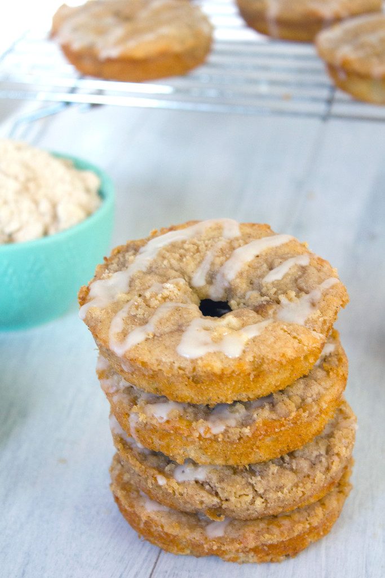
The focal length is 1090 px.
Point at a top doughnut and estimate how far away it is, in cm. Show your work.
Location: (196, 341)
Endpoints: (80, 316), (346, 302)
Apparent span = √((346 - 80)² + (316 - 302)²) = 266 px
Real span ≈ 8.3 cm
Distance = focal length · real span / apparent span = 1090 · 8.3 / 266 = 34.0 cm
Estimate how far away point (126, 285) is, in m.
0.354
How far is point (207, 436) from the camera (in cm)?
32.7
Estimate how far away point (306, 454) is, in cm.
34.8
